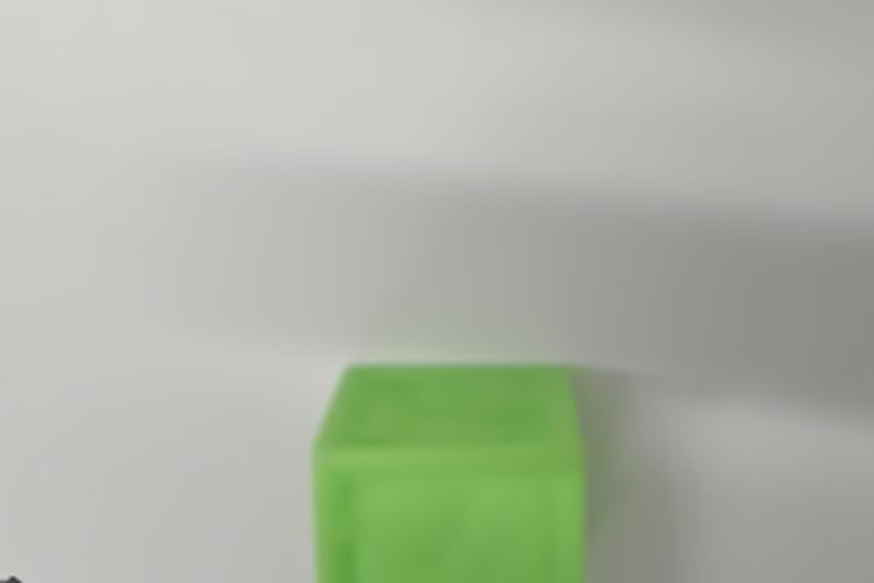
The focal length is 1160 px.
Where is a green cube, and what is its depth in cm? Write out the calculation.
Position in the image: (450, 473)
Endpoints: (318, 532), (584, 529)
Apparent size = √((584 − 318)² + (532 − 529)²) = 266 px
True size ≈ 5.1 cm
Distance = focal length × true size ÷ apparent size = 1160 × 5.1 ÷ 266 = 22.2 cm
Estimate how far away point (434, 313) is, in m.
0.265
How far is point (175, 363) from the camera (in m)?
0.268
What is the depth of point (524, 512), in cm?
22.5
